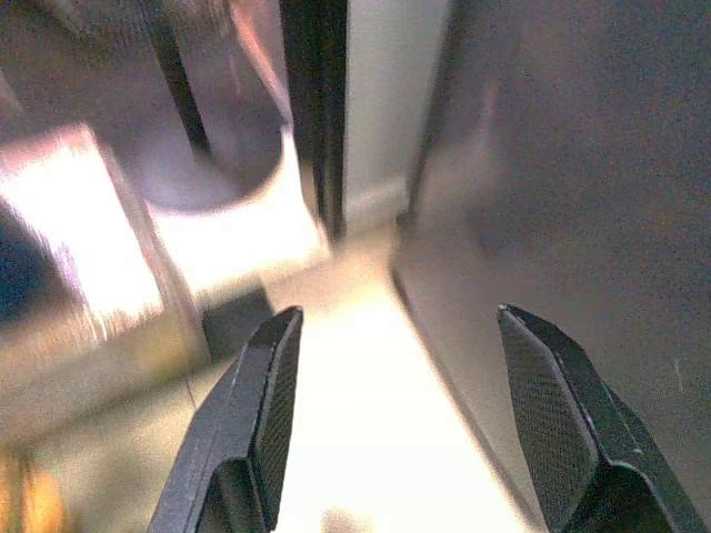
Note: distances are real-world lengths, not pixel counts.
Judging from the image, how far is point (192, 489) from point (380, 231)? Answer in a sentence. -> A string stretched from point (192, 489) to point (380, 231) would measure 31.5 in.
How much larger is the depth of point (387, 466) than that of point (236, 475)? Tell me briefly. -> Depth-wise, point (387, 466) exceeds point (236, 475) by 24.0 in.
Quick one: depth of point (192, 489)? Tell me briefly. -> Point (192, 489) appears at a camera distance of 2.5 in.
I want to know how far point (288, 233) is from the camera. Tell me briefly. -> Point (288, 233) is at a depth of 35.6 in.
